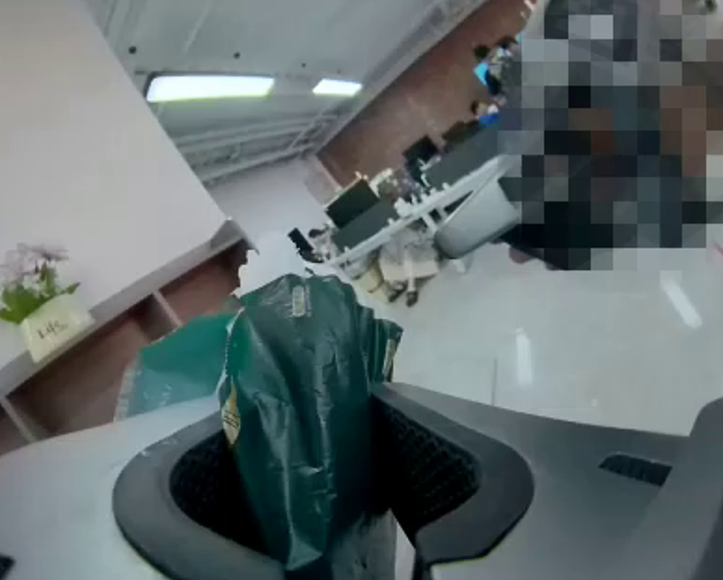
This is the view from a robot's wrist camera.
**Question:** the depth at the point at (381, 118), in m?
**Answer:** 4.37 m

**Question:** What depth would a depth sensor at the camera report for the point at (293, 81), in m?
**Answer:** 2.82 m

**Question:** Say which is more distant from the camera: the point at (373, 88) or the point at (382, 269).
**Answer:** the point at (373, 88)

